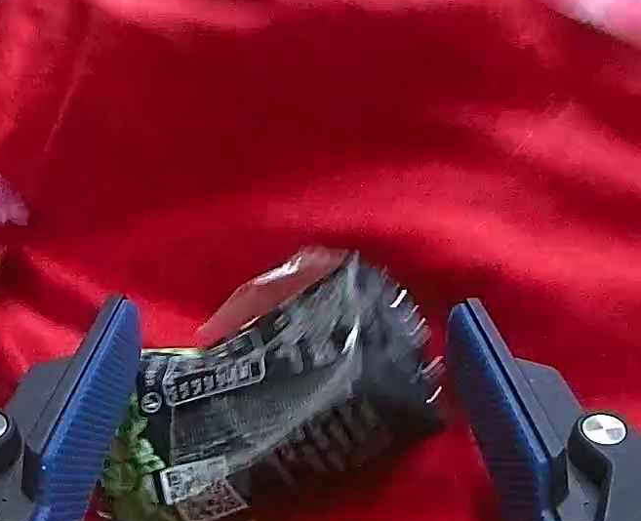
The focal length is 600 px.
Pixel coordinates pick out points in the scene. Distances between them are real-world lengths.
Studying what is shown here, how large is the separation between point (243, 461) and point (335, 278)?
4.5cm

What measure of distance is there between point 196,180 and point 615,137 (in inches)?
4.32

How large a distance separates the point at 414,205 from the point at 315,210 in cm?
2.5

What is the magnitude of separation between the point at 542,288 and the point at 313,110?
7.3 cm

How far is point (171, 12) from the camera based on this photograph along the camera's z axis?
0.159 meters

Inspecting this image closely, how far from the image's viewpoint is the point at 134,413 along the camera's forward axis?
0.382 ft

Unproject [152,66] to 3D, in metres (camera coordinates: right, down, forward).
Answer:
(-0.048, -0.054, 0.159)

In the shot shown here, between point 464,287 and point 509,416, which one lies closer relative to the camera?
point 509,416

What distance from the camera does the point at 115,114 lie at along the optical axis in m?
0.163

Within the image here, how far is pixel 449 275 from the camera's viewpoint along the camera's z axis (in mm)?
130

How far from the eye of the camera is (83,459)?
3.40 inches

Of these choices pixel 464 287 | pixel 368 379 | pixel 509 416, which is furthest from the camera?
pixel 464 287

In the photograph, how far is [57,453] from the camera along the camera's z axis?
0.077 metres

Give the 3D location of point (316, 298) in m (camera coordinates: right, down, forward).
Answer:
(-0.001, 0.008, 0.128)

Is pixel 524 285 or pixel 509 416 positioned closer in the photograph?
pixel 509 416

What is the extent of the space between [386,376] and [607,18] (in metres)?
0.115

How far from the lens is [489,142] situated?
0.140m

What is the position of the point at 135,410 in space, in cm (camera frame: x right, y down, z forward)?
(-3.7, 3.2, 11.7)

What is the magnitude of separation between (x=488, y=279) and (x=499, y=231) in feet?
0.038

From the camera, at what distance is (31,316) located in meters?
0.152

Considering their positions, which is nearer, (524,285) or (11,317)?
(524,285)

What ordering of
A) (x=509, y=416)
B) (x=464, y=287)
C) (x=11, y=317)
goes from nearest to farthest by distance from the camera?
1. (x=509, y=416)
2. (x=464, y=287)
3. (x=11, y=317)

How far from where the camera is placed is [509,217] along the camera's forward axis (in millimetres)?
130
